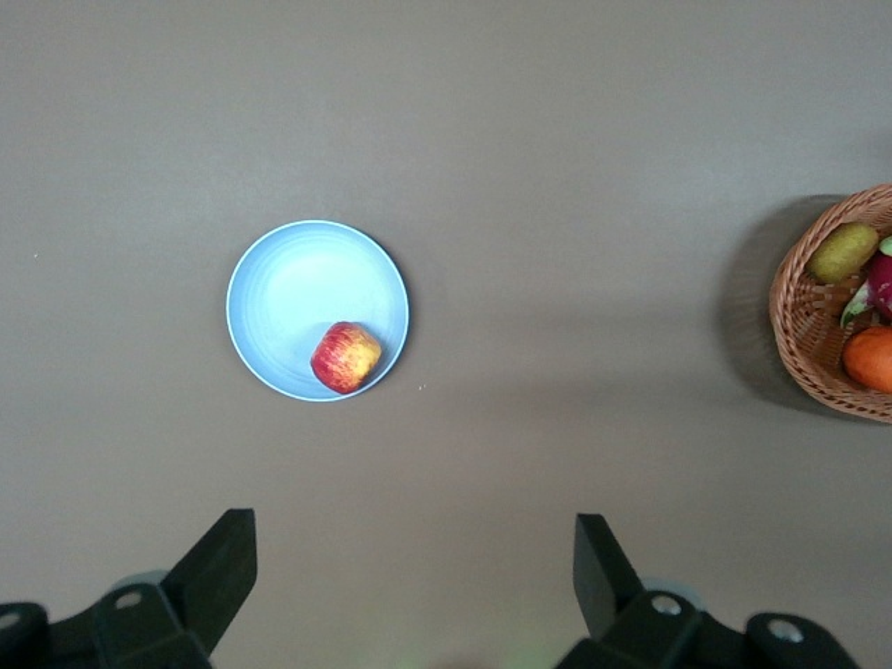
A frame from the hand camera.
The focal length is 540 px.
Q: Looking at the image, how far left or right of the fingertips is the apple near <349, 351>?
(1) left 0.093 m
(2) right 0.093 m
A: (1) left 0.093 m
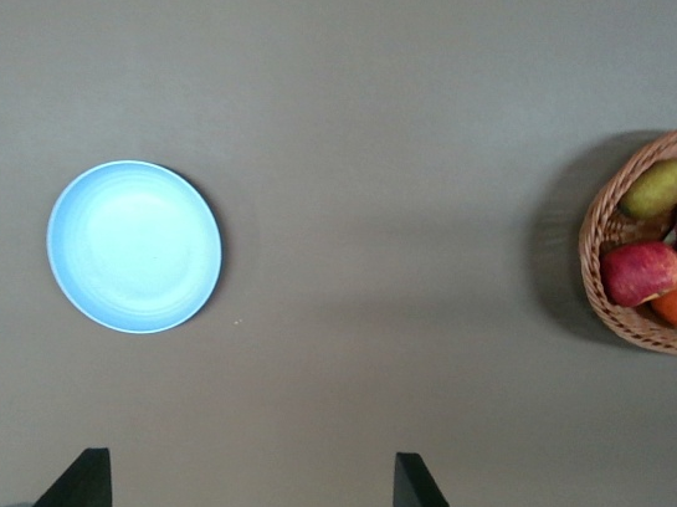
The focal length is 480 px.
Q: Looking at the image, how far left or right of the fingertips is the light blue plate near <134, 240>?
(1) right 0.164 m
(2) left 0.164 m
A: (2) left 0.164 m
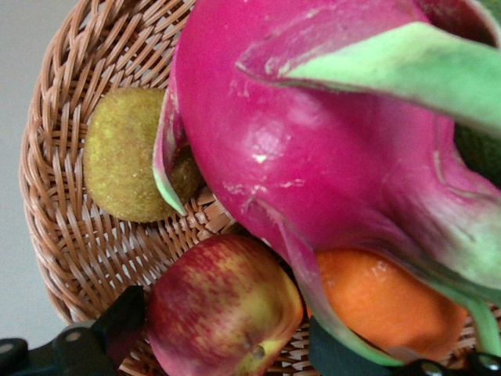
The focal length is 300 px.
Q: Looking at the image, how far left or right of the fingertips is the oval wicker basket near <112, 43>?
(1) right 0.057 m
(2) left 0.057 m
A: (2) left 0.057 m
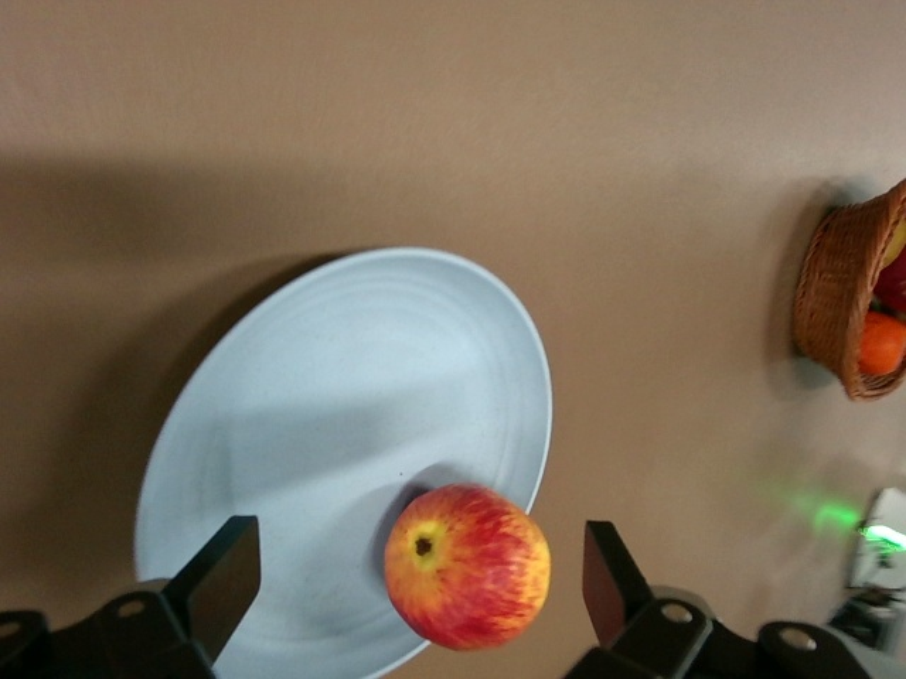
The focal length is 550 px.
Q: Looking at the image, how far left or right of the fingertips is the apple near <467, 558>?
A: right 0.015 m
